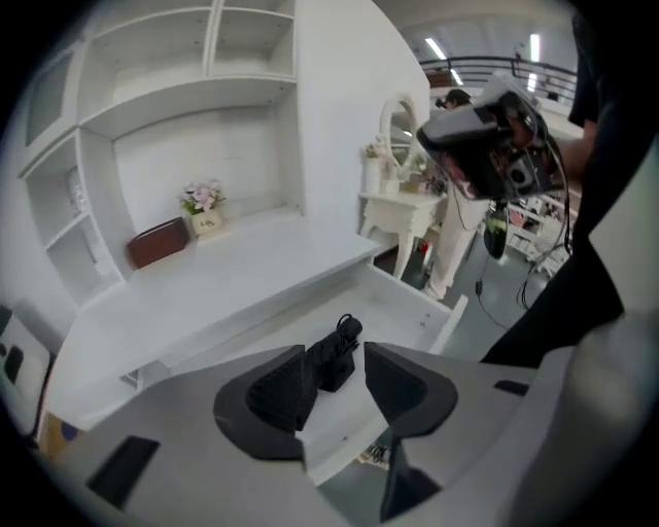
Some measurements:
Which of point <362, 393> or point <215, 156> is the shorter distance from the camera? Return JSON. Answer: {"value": "point <362, 393>"}
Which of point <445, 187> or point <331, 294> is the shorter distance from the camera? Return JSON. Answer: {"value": "point <331, 294>"}
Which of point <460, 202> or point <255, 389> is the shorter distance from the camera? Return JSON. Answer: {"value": "point <255, 389>"}
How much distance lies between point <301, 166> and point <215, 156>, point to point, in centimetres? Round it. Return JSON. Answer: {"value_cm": 38}
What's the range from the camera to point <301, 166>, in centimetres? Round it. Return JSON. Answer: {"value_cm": 51}
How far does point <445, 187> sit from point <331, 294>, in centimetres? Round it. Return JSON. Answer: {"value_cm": 125}
